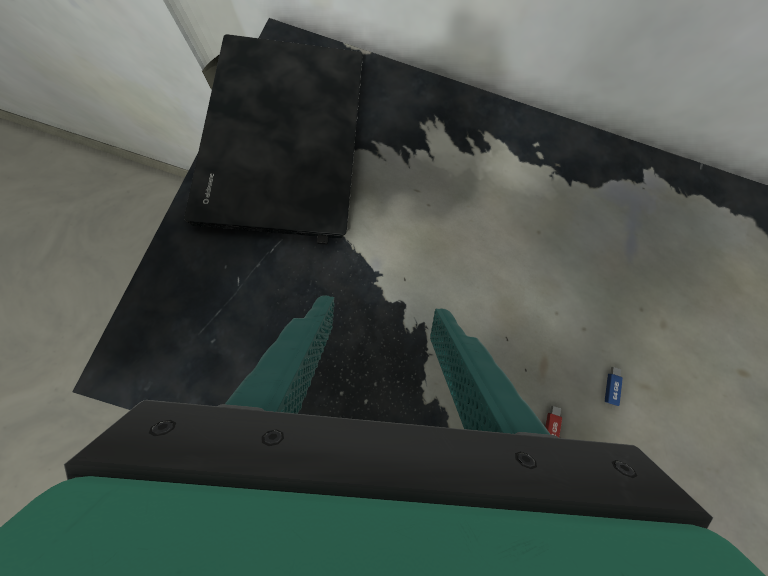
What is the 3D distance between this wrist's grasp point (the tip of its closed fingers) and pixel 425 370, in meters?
0.232

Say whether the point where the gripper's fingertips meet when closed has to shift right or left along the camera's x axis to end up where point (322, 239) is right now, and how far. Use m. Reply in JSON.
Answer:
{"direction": "left", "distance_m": 0.089}

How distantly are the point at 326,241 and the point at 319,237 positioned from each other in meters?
0.012

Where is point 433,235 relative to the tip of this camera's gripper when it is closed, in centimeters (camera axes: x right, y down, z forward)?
(7.8, -10.3, 24.6)

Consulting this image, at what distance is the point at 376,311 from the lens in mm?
422

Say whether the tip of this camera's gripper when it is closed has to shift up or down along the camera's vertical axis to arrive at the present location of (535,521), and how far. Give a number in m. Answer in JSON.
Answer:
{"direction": "down", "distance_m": 0.022}

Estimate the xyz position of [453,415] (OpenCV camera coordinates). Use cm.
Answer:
(9.6, 17.6, 40.1)

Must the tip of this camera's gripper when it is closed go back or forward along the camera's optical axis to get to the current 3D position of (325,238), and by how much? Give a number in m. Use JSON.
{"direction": "forward", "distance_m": 0.219}

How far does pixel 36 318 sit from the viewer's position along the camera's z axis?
105.7 centimetres

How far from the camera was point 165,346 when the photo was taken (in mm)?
389

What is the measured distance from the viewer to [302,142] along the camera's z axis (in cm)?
44.6

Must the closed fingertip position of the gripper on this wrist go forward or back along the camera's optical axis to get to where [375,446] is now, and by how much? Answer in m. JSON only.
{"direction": "back", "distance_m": 0.141}

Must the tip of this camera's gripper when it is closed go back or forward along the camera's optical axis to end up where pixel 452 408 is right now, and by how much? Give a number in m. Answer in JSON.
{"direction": "forward", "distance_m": 0.196}

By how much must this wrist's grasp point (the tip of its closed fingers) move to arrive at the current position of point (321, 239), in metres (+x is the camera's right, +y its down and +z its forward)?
(-0.091, -0.092, 0.218)

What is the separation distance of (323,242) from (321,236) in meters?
0.010

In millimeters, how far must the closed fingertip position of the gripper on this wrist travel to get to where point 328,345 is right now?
221

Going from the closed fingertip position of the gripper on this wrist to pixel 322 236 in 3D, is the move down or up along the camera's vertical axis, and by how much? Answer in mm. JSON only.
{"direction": "up", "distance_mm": 97}

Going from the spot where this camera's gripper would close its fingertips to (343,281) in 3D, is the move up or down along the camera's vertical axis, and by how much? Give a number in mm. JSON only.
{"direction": "up", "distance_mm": 31}

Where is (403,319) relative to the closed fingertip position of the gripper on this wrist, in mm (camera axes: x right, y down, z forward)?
(29, 24, 215)
